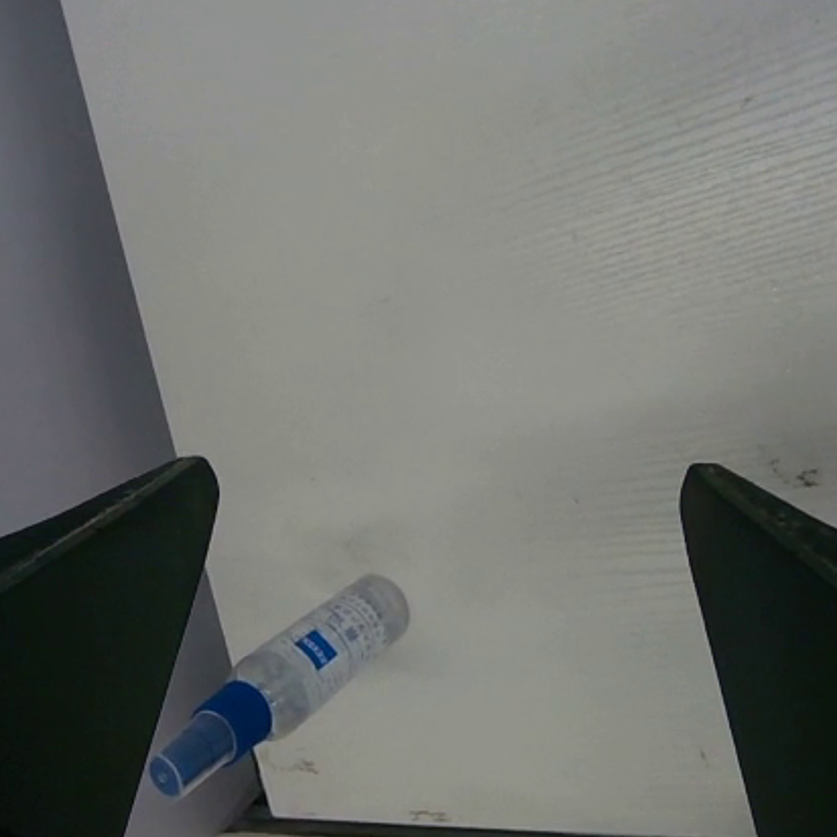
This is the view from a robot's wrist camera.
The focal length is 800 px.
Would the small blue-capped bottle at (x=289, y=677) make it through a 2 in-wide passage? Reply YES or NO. YES
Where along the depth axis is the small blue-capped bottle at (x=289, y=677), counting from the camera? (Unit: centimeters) Approx. 28 cm
